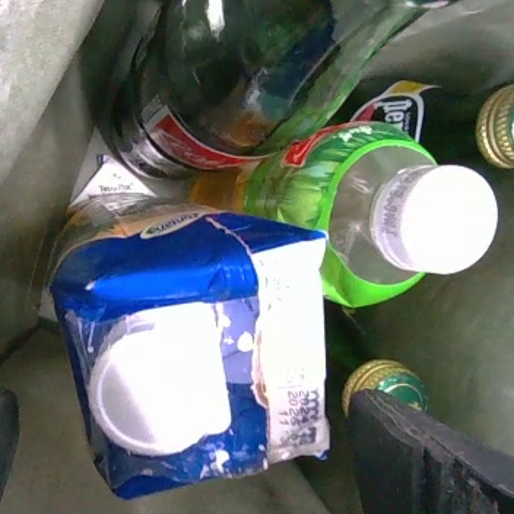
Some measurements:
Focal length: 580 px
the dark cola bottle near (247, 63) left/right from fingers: right: 0.017 metres
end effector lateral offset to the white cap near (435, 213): right: 0.069 metres
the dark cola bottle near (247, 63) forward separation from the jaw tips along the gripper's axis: 0.061 metres
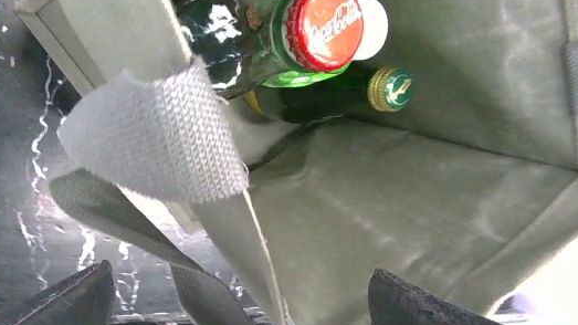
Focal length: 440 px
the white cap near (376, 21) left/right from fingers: right: 0.067 metres
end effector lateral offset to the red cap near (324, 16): right: 0.026 metres
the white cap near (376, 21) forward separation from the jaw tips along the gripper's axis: 0.134 metres
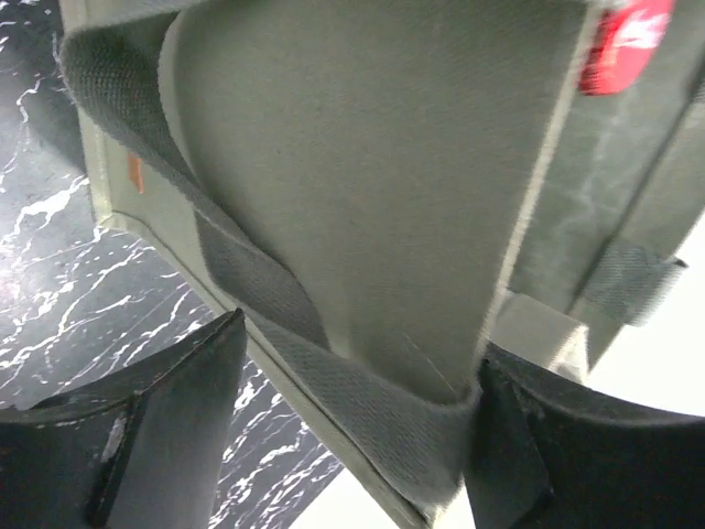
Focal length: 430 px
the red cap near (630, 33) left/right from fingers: right: 0.064 metres
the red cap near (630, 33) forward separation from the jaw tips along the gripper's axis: 0.017 metres
